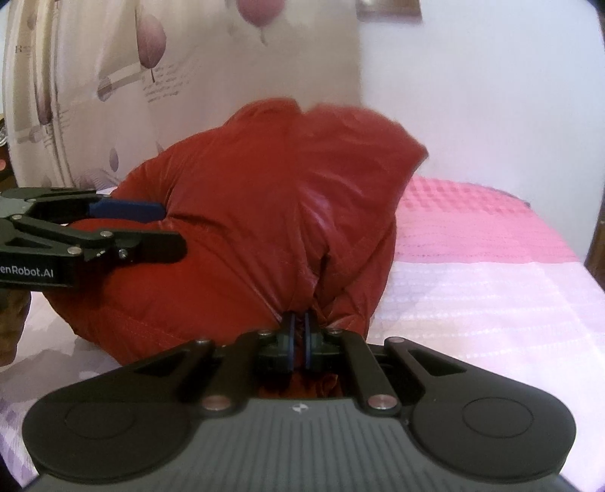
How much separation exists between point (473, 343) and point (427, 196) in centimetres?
30.6

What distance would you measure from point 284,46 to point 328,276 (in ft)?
1.587

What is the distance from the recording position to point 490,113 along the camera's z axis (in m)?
0.397

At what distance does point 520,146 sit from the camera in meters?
0.400

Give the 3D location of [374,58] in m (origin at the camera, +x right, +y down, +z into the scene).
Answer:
(0.142, -0.361, 0.418)

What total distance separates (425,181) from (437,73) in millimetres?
217

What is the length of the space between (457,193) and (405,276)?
28.4 centimetres

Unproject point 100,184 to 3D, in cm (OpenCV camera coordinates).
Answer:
(-65.1, -21.9, 72.9)

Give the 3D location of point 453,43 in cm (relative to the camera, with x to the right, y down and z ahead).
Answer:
(29.3, -39.2, 35.6)

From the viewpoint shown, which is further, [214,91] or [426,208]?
[214,91]

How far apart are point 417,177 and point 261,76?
360 millimetres

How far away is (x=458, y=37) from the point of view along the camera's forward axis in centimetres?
34.6

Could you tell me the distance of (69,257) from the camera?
10.3 centimetres

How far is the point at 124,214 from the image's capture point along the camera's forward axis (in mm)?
186

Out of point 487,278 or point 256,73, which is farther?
point 256,73

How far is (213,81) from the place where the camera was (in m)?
0.481

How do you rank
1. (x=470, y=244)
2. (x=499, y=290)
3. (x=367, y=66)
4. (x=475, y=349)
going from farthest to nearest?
(x=367, y=66), (x=470, y=244), (x=499, y=290), (x=475, y=349)

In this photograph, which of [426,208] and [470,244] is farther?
[426,208]

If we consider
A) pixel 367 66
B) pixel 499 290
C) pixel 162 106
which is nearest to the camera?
pixel 499 290

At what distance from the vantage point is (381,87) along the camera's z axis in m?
0.443

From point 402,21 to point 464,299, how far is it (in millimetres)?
506

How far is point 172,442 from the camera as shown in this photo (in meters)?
0.041

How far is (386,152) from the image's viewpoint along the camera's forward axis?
0.164 metres
